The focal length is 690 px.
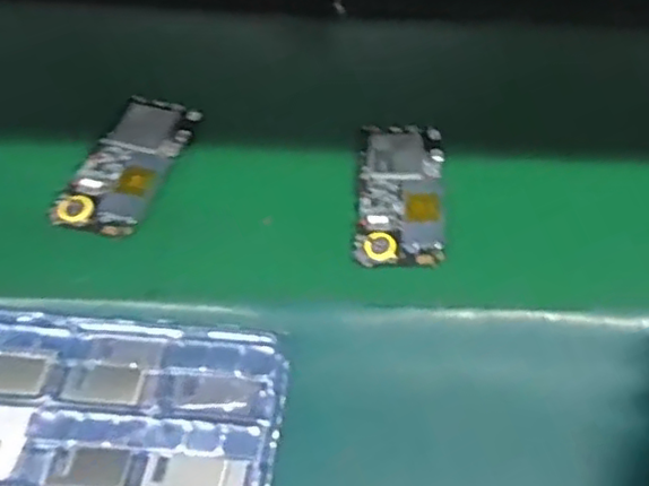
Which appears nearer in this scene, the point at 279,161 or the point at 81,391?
the point at 81,391

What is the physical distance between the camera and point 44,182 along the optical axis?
0.571 meters

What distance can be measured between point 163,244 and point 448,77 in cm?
31.6

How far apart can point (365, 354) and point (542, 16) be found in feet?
1.213

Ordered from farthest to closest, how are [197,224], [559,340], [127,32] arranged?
[127,32] → [197,224] → [559,340]

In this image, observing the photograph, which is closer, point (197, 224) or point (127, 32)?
point (197, 224)

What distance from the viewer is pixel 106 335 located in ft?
1.587

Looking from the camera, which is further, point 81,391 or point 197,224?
point 197,224

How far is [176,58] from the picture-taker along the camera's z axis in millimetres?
634

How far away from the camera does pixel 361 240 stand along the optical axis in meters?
0.510

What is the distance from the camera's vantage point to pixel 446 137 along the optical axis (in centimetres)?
66.8

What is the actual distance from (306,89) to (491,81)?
0.590 feet

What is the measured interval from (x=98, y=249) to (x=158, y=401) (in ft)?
0.418

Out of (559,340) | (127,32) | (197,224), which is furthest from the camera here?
(127,32)

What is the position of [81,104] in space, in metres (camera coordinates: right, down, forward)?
(-0.197, -0.119, 0.606)

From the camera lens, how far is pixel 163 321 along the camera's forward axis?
474 millimetres

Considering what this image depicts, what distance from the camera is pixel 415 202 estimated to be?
522 millimetres

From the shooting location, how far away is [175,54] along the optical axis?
635 millimetres

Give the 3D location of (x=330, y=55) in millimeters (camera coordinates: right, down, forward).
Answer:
(8, -182, 657)

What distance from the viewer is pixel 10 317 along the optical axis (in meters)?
0.490

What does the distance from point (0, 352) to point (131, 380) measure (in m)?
0.084

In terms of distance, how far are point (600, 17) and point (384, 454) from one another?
1.419ft

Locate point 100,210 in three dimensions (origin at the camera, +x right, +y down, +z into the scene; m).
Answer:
(-0.160, -0.028, 0.544)
